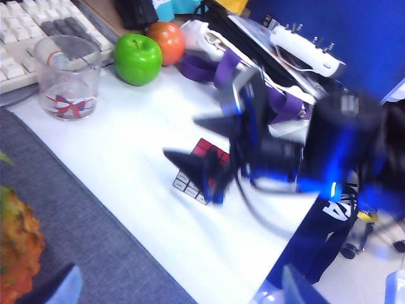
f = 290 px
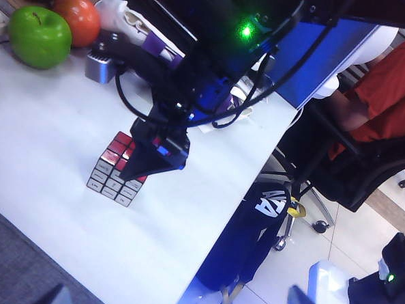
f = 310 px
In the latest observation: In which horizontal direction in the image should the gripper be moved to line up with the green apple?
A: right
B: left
B
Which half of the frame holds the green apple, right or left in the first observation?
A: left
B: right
A
